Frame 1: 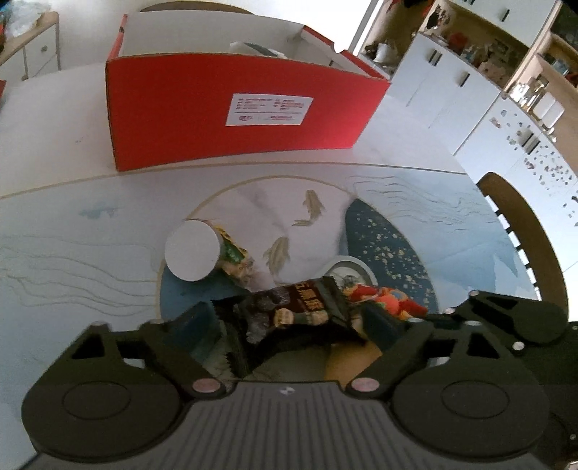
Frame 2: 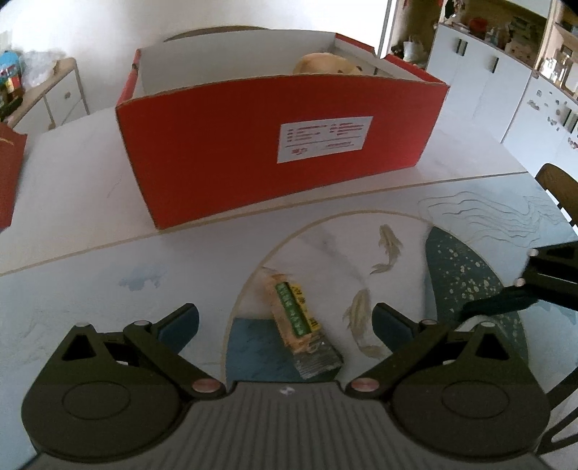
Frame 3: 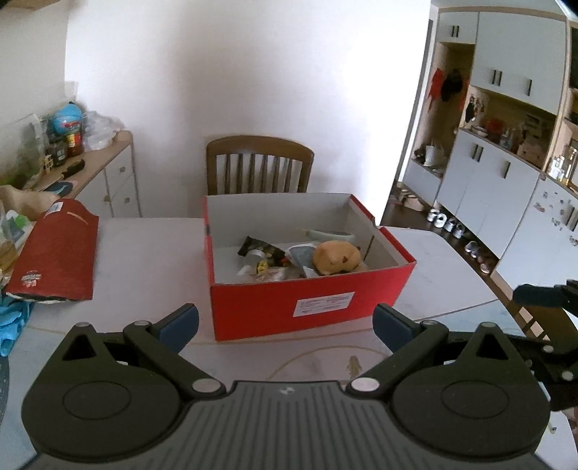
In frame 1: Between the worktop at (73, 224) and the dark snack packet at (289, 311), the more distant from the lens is the worktop.
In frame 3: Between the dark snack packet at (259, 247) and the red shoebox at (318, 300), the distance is 16.0 cm.
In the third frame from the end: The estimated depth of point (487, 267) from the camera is 29.6 cm.
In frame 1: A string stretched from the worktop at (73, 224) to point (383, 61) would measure 294.3 cm.
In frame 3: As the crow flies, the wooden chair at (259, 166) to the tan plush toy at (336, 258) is 88.8 cm.
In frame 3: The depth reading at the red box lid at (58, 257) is 33.6 cm.
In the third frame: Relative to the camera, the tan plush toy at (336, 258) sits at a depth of 35.3 cm.
